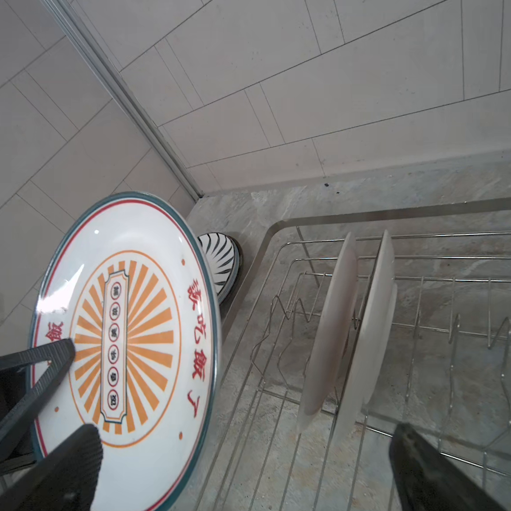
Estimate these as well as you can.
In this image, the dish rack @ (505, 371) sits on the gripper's right.
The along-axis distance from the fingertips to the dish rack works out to 5.9 in.
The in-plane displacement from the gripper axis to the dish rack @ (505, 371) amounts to 9.9 in to the right and 4.7 in down.
